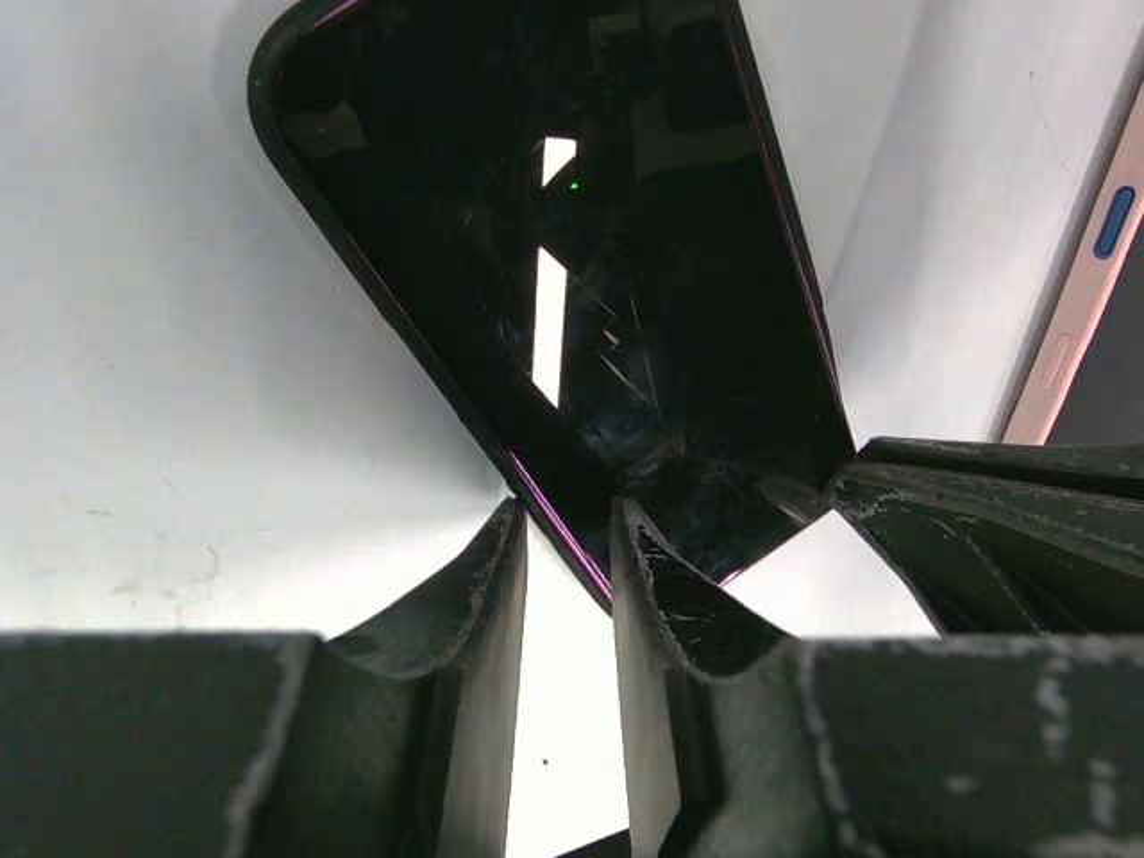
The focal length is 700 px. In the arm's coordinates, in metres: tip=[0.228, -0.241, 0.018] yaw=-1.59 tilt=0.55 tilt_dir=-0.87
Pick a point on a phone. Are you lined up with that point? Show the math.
Phone: at (549, 186)
Where the gripper would land: (560, 505)
Gap right in the picture ~ 0.000 m
Gap up in the picture ~ 0.067 m
Picture right, in the arm's axes = (cos(yaw), sin(yaw)) = (cos(-1.59), sin(-1.59)) = (-0.019, -1.000)
Picture up, in the arm's axes = (-sin(yaw), cos(yaw)) = (1.000, -0.019)
Move = gap right * picture right + gap up * picture up = 0.000 * (-0.019, -1.000) + 0.067 * (1.000, -0.019) = (0.067, -0.001) m
Goal = tip + move = (0.228, -0.241) + (0.067, -0.001) = (0.295, -0.242) m
Length of the move = sqrt(0.067**2 + (-0.001)**2) = 0.067 m
Lined up (within 0.02 m)? 0.067 >= 0.02, so no
